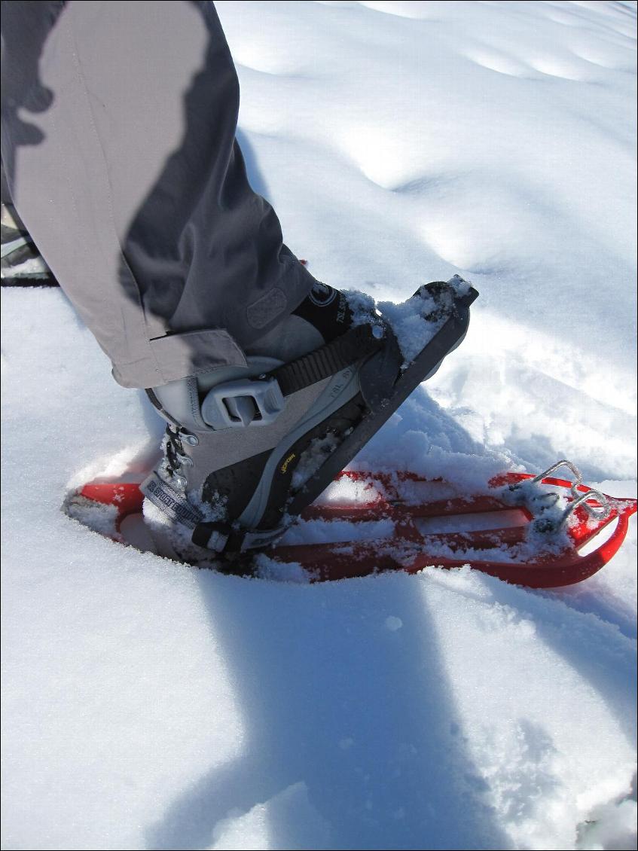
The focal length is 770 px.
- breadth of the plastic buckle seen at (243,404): 0.035 m
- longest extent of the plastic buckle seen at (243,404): 0.064 m
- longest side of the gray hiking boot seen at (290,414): 0.338 m
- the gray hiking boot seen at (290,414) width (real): 0.129 m
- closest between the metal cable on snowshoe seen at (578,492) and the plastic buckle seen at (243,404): the plastic buckle
